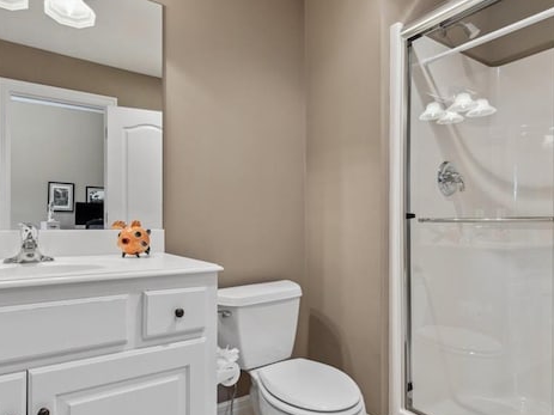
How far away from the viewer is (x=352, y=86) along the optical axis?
1888 millimetres

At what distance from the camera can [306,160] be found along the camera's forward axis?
6.95 feet

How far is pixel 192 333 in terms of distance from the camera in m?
1.08

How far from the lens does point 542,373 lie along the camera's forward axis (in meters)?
1.80

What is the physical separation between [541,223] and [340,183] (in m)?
0.94

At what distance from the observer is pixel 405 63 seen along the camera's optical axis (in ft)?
5.89

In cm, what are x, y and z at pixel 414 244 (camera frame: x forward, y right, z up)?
(180, 63, -18)

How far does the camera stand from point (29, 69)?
134cm

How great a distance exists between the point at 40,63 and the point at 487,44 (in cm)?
210

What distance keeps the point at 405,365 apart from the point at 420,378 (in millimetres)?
110

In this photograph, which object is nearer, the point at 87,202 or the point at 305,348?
the point at 87,202

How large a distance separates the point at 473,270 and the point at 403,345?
56 centimetres

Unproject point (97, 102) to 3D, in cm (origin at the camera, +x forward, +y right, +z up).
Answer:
(148, -73, 43)

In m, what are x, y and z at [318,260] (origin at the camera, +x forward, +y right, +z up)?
(2.02, 0.22, -0.29)

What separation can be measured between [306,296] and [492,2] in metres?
1.55

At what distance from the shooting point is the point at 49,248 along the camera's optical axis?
1312 millimetres

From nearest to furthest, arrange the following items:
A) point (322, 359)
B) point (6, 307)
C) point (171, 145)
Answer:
point (6, 307)
point (171, 145)
point (322, 359)

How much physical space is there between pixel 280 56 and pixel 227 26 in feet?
1.09

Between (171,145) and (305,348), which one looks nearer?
(171,145)

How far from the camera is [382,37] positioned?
1.77 meters

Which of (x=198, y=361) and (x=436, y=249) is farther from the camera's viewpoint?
(x=436, y=249)

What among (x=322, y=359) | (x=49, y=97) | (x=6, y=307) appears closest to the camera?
(x=6, y=307)

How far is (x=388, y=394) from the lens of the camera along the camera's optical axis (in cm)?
171
